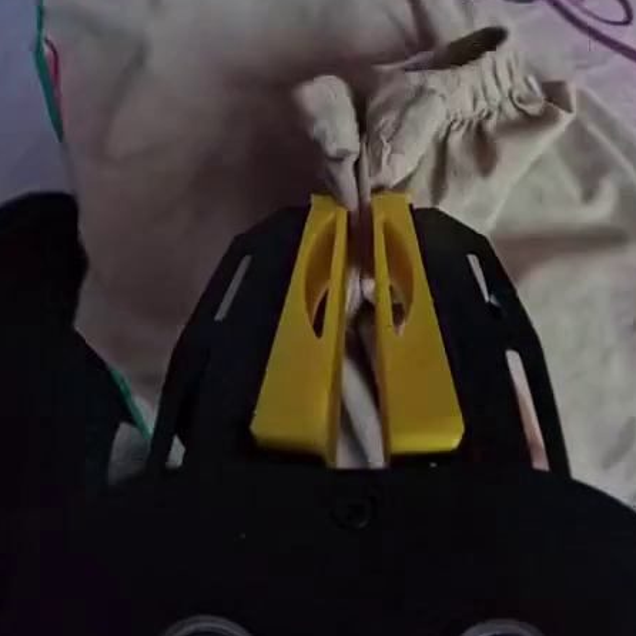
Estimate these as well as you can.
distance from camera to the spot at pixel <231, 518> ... 2.1 in
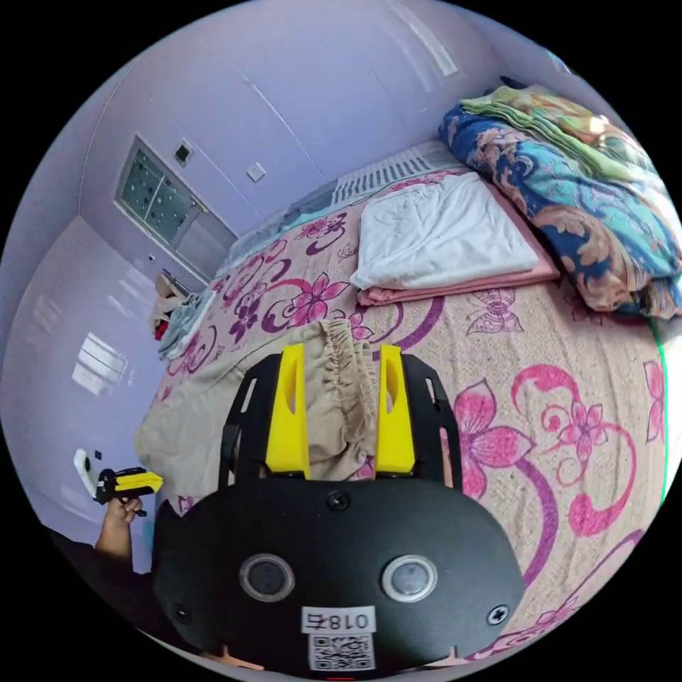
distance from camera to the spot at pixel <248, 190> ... 37.2 in
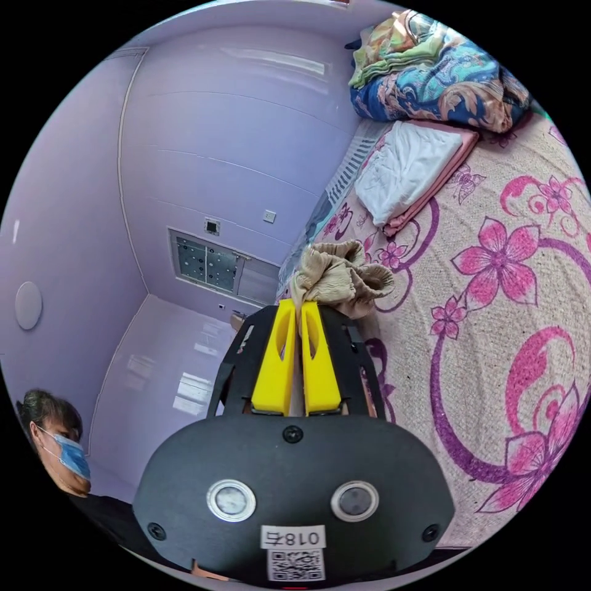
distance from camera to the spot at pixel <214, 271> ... 73.9 in
